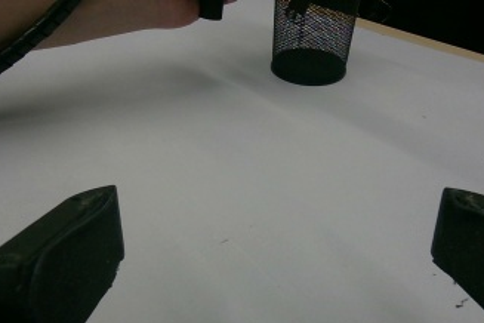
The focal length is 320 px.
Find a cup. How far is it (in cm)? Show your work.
Location: (314, 22)
Endpoints: (274, 39), (349, 43)
Span in pixels = √((349 - 274)² + (43 - 39)²) = 75 px
Actual span ≈ 7.4 cm
Distance = focal length · actual span / span in pixels = 320 · 7.4 / 75 = 31.6 cm
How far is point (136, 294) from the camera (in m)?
0.167
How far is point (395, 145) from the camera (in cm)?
25.8
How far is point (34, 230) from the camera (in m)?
0.065
